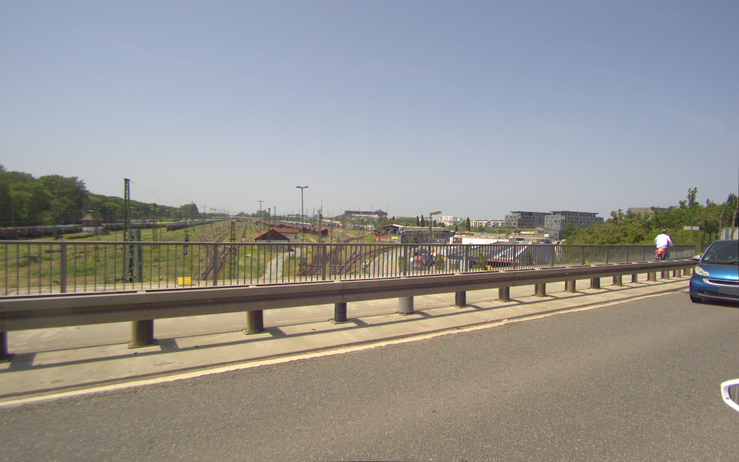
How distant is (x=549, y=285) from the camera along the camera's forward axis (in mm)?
9978

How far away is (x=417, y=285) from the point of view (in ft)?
21.4

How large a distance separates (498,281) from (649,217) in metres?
84.4

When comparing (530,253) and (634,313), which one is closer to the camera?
(634,313)

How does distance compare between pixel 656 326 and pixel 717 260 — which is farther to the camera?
pixel 717 260

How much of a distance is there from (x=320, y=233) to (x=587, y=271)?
52033mm

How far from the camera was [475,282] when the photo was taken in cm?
719

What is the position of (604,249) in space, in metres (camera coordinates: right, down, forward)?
(10.37, 0.68, 16.95)

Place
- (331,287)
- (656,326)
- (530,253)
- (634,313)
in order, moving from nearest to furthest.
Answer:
(331,287) → (656,326) → (634,313) → (530,253)

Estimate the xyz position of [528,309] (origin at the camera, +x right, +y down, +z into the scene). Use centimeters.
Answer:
(303, 141, 736)

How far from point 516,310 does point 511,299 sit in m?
0.83

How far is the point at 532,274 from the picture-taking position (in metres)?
8.30

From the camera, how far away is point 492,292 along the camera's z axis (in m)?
8.76

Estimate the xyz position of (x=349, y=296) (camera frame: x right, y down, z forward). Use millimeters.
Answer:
(-339, 908, 5692)

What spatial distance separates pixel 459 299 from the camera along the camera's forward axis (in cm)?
729

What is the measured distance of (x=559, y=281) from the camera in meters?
10.8

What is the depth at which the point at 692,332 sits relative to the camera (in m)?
6.00

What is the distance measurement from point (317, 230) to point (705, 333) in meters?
56.2

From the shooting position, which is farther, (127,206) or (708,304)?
(127,206)

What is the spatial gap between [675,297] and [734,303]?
3.76 ft

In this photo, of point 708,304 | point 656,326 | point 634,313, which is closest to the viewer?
point 656,326

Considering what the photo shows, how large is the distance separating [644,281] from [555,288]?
173 inches

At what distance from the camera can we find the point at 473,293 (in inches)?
330
